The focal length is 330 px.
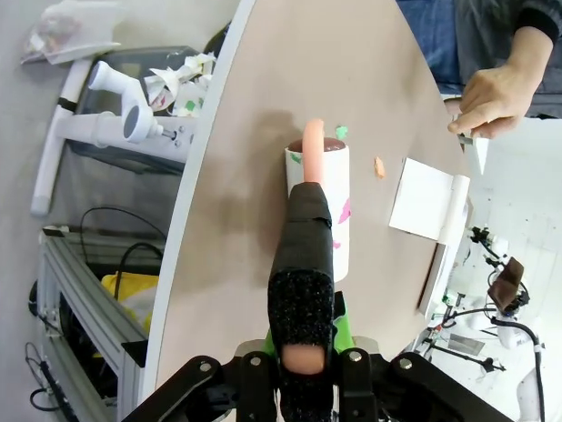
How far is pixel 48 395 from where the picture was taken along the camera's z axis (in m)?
0.641

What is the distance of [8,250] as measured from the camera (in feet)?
2.262

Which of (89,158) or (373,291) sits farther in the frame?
(89,158)

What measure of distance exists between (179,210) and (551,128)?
3.720 meters

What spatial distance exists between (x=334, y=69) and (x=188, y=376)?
25.9 centimetres

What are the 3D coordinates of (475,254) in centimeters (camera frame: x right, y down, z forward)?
(206.8, 45.7, 308.6)

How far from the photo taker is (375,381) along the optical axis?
9.0 cm

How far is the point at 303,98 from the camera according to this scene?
0.245 meters

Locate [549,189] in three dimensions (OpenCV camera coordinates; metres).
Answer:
(3.025, -0.248, 2.841)

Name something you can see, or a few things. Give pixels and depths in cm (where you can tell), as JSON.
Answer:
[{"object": "table", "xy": [265, 126], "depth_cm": 22.3}, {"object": "roll", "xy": [336, 240]}]

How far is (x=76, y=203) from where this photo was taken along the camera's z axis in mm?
847

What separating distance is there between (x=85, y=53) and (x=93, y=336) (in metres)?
0.714

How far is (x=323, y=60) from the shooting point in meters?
0.253

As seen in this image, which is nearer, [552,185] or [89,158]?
[89,158]

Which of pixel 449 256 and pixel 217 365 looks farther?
pixel 449 256

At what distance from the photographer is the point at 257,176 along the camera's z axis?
22.9 cm

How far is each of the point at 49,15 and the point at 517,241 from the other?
4.139 metres

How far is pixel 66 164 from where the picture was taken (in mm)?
802
